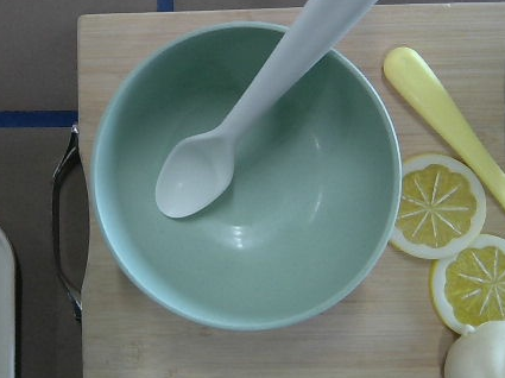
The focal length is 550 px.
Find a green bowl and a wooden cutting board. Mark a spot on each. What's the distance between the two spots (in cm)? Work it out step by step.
Green bowl: at (298, 228), depth ~ 28.3 cm
Wooden cutting board: at (359, 365), depth ~ 31.3 cm
Gap across the image ~ 9.2 cm
Depth gap = 31.3 - 28.3 = 3.0 cm
Distance = sqrt(gap across the image**2 + depth gap**2) = sqrt(9.2**2 + 3.0**2) = 9.7 cm
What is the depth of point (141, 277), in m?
0.249
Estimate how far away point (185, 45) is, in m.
0.250
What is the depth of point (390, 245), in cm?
31.2
